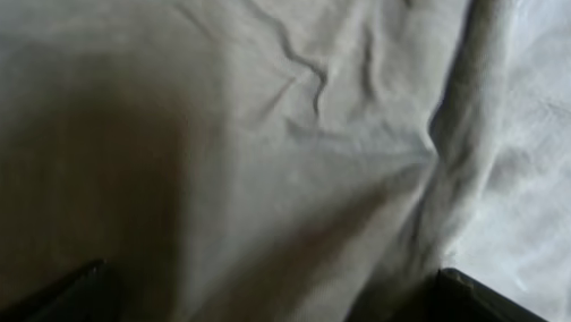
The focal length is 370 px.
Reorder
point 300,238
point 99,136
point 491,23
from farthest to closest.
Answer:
point 491,23 > point 300,238 > point 99,136

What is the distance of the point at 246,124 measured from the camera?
0.102 meters

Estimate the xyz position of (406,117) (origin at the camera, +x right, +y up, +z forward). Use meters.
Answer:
(0.038, 0.014, 0.118)

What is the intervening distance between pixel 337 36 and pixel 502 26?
0.226 feet

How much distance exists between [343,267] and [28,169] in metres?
0.087

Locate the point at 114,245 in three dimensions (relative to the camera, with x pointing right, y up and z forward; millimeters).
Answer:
(-44, -22, 94)

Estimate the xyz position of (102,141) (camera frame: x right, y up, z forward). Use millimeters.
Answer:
(-45, 5, 89)

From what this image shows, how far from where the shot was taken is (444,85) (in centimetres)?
12.9

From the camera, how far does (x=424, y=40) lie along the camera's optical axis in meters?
0.123

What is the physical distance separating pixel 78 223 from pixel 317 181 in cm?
6.5

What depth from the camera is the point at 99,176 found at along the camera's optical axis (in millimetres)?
90

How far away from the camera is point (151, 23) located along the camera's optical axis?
0.089 m

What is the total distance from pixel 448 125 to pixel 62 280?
0.400 ft

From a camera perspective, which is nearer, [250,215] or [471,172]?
[250,215]

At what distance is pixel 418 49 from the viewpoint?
0.122 metres

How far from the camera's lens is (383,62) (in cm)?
11.6

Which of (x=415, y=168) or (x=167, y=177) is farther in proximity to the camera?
(x=415, y=168)

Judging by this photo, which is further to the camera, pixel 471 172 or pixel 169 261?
pixel 471 172

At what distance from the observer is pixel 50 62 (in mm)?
82

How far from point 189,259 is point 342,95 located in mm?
64

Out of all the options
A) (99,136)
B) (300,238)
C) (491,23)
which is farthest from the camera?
(491,23)

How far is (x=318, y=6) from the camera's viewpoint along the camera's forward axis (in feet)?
0.357

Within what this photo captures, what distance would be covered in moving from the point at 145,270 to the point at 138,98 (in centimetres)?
4.5
